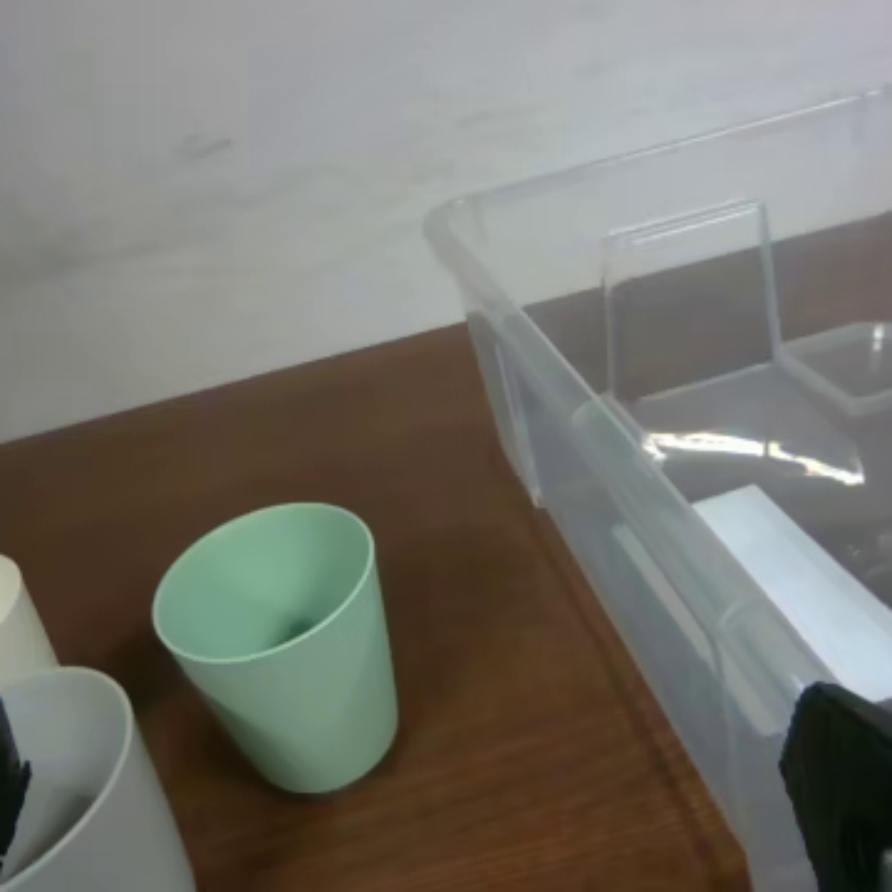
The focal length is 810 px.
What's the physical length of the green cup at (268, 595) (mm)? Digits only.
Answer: 100
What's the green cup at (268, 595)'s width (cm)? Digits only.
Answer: 6.5
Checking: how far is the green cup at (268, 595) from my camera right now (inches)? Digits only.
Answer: 12.4
